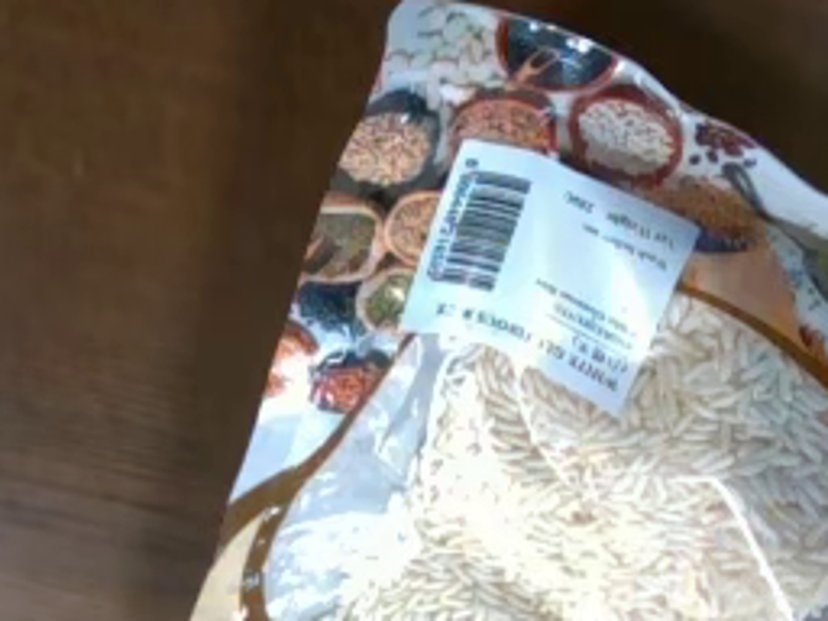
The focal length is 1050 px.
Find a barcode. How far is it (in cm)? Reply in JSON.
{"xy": [473, 244], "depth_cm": 20.1}
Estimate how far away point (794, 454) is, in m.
0.187
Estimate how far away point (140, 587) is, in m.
0.255
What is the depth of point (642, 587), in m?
0.209
